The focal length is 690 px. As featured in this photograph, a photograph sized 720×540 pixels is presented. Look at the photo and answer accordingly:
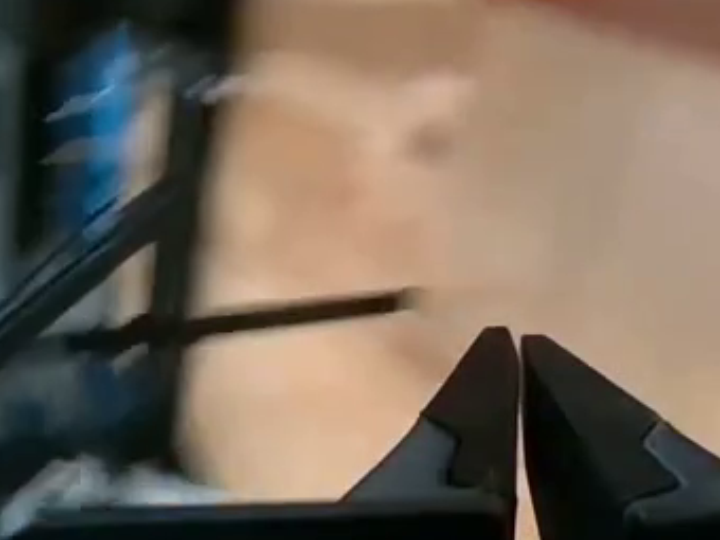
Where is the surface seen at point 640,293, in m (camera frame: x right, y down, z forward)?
(0.085, 0.007, 0.199)

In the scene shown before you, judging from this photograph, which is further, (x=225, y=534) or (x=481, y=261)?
(x=481, y=261)

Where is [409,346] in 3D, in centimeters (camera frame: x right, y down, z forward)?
(2.8, 4.0, 36.8)

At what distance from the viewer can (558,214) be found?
0.223 metres

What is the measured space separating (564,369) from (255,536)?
5.9 cm

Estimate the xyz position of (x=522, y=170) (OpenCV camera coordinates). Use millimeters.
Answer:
(57, -35, 235)

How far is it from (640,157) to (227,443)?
45.1cm

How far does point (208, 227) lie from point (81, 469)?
21.4cm

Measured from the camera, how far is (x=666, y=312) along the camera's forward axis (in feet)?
0.630

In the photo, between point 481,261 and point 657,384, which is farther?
point 481,261

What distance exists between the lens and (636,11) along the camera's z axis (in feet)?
0.635

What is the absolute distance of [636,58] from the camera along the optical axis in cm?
19.5

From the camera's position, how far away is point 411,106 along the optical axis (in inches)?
13.96

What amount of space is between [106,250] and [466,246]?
0.361 metres

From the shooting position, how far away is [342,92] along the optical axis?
40.8 cm

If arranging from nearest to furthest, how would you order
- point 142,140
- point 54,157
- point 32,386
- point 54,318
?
point 54,318
point 32,386
point 142,140
point 54,157

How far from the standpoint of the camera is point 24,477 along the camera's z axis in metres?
0.570

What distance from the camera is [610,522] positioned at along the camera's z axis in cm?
5.9

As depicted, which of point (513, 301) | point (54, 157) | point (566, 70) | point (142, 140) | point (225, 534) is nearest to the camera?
point (225, 534)

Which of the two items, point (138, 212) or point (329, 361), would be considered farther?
point (138, 212)

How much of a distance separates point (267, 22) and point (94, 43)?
0.368ft

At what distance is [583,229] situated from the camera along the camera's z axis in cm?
21.5

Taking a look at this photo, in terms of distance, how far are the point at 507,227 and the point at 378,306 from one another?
6.7 centimetres
